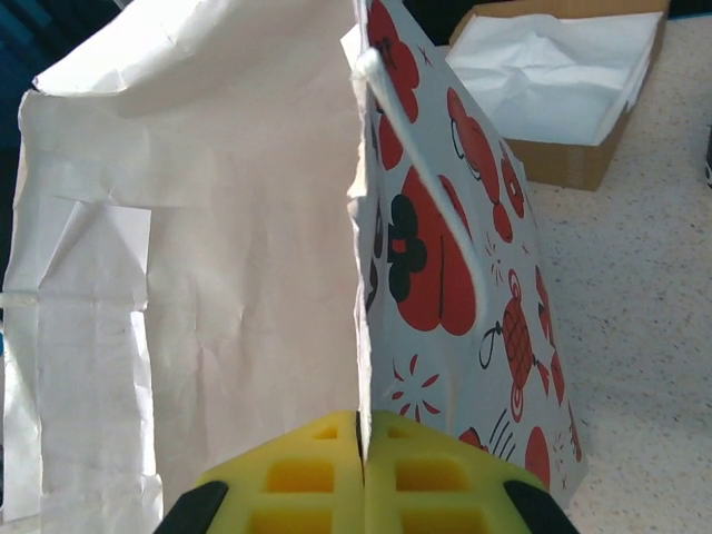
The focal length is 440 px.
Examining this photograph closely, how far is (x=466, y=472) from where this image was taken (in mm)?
66

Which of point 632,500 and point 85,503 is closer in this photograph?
point 85,503

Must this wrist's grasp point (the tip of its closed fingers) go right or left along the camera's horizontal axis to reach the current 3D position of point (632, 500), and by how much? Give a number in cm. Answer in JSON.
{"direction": "right", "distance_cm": 17.6}

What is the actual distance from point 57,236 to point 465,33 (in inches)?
20.41

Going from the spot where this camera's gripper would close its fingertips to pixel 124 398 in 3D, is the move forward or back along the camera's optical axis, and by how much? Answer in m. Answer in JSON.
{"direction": "forward", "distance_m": 0.076}

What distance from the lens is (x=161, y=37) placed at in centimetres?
13.1

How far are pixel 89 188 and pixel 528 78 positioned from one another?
1.416ft

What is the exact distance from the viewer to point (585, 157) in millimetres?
373

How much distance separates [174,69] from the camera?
0.142 metres

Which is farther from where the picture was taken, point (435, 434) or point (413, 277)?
point (413, 277)

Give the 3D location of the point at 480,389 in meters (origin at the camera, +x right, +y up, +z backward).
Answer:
(0.037, -0.035, -0.130)

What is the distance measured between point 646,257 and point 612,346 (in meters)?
0.084

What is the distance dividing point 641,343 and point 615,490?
0.351ft

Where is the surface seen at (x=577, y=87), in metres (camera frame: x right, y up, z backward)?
(0.212, 0.177, -0.415)

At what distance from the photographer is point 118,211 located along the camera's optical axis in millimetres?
175

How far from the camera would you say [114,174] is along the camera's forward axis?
0.555 ft

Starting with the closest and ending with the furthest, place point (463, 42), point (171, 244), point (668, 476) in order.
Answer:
point (171, 244)
point (668, 476)
point (463, 42)

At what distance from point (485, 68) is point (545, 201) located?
17.8cm

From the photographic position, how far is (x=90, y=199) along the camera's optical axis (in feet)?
0.548

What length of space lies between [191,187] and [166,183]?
0.035 feet

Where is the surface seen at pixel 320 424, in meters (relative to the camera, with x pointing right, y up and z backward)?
(-0.007, -0.029, -0.082)

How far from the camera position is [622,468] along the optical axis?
0.949ft

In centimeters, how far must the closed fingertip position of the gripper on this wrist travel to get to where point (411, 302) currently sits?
3.1

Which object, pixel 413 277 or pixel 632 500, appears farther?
pixel 632 500

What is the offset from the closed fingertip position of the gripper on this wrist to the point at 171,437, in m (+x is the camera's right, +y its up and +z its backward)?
(-0.077, -0.033, -0.083)

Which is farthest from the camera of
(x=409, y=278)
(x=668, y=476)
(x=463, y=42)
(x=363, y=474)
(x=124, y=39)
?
(x=463, y=42)

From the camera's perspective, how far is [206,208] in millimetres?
194
